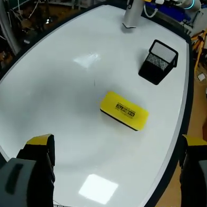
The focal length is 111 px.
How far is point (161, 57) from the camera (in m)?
0.301
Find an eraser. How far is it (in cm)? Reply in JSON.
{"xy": [124, 110], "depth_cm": 24.3}
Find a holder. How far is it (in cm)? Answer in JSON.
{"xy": [157, 61], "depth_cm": 25.8}
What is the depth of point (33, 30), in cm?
111.1
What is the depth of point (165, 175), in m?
0.201
